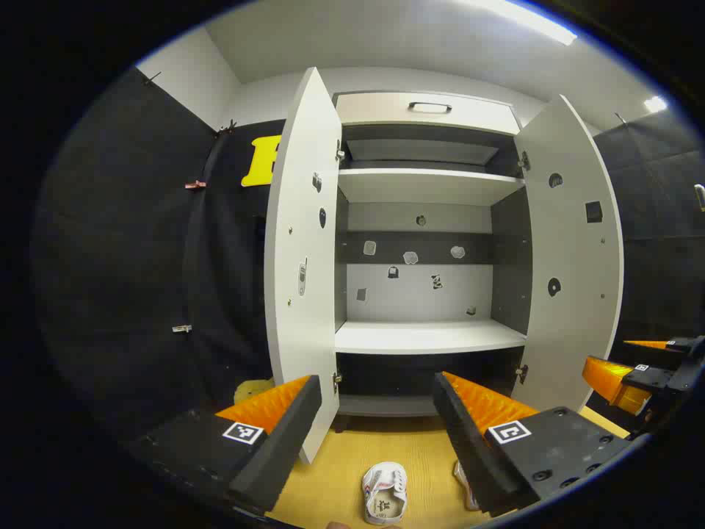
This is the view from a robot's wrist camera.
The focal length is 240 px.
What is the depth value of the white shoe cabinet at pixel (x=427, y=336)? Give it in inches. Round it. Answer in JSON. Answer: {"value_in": 21}
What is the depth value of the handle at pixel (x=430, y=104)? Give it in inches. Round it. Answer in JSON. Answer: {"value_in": 19}
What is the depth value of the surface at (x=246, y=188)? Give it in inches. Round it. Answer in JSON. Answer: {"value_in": 37}
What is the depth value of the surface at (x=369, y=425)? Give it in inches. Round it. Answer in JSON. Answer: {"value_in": 20}
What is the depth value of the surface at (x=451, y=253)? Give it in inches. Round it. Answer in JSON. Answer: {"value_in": 29}
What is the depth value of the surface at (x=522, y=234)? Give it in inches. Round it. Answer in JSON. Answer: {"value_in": 19}
